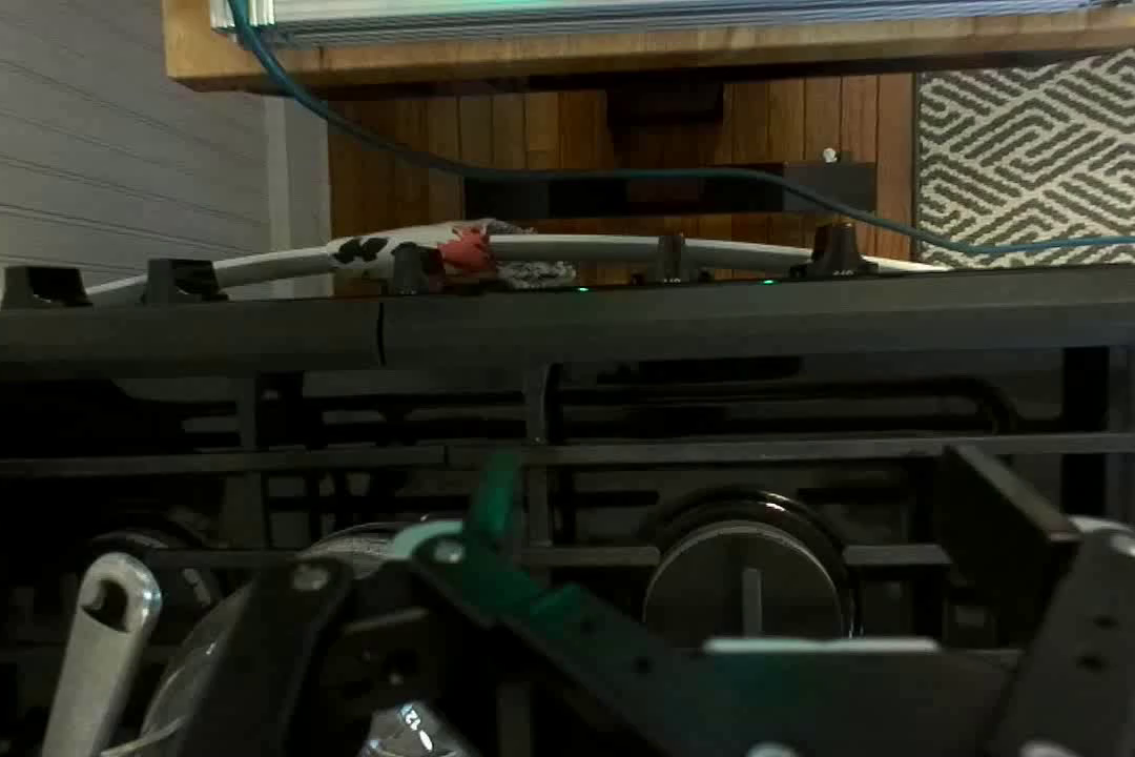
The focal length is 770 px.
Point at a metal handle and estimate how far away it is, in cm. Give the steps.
Pixel: (102, 653)
Opposite edges: (64, 651), (139, 668)
Span in the image = sqrt((139 - 64)**2 + (668 - 651)**2) = 77 px
Actual span ~ 2.6 cm
Depth = focal length * actual span / span in the image = 770 * 2.6 / 77 = 26.0 cm
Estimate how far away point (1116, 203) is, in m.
1.279
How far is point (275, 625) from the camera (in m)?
0.099
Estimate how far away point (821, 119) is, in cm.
127.3
